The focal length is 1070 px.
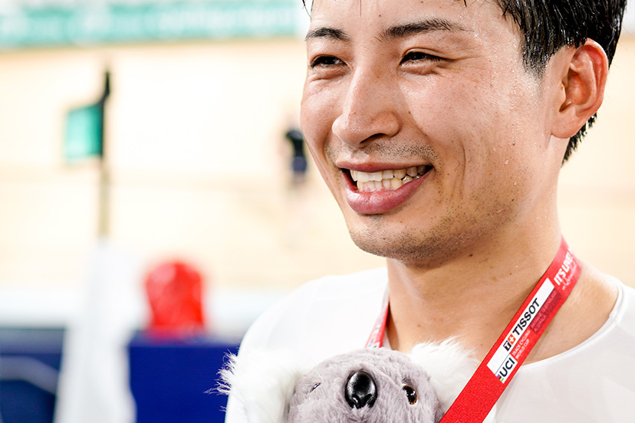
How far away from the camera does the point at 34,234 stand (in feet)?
41.9

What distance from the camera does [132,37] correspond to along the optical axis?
16.6m

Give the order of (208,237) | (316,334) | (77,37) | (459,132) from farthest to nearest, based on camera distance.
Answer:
(77,37)
(208,237)
(316,334)
(459,132)

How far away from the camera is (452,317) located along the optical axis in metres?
1.20

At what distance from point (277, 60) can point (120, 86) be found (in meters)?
2.53

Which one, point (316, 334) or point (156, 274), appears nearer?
point (316, 334)

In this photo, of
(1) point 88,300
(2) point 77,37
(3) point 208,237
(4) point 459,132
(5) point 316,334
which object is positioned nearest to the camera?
(4) point 459,132

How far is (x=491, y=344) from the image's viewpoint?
1.18 m

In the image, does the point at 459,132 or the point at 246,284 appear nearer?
the point at 459,132

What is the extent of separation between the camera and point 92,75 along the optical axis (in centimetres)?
1729

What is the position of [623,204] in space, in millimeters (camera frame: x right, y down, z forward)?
(3655, -89, 12622)

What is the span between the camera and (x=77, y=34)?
16816mm

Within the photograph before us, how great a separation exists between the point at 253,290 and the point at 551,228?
12.1 meters

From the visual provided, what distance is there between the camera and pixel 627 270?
12.6 m

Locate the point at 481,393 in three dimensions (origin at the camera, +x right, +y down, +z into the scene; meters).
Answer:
(0.17, 0.19, 1.10)

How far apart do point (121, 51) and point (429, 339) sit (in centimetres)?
1655

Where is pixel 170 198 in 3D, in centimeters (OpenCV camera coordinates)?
(-166, -14, 1234)

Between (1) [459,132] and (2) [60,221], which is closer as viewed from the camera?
(1) [459,132]

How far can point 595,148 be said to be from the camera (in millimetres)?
16462

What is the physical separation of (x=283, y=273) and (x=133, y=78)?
5598 millimetres

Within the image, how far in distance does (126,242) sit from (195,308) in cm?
677

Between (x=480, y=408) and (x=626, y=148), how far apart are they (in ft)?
52.4

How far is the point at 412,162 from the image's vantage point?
3.51 feet
